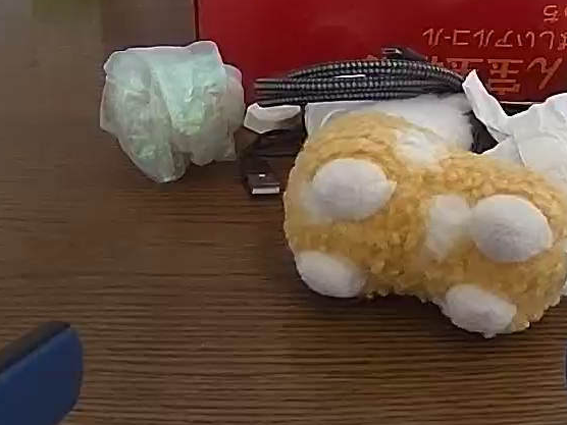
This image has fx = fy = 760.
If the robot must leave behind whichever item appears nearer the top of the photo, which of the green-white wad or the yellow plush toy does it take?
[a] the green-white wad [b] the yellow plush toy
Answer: b
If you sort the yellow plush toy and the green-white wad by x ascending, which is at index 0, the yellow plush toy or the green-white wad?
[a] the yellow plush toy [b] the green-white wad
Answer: b
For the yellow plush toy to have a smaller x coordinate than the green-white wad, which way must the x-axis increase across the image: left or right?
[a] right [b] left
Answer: b
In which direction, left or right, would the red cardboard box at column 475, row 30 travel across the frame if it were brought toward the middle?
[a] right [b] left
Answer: b
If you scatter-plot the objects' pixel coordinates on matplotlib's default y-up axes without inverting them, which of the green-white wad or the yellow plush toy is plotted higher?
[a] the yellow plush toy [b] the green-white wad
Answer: a
